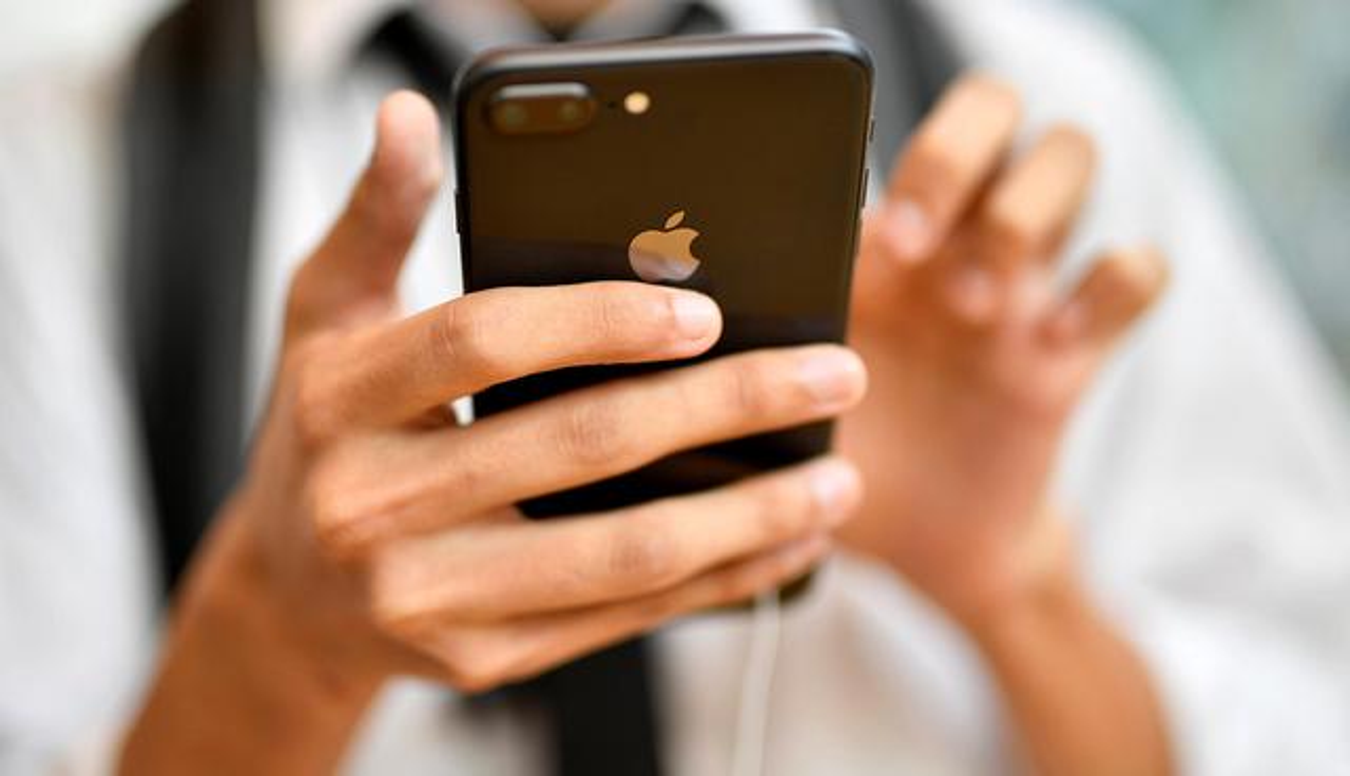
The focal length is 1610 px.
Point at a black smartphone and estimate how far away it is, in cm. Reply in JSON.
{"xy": [671, 205], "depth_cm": 30.5}
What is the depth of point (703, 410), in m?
0.313
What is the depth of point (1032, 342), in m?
0.424
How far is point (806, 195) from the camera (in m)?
0.308
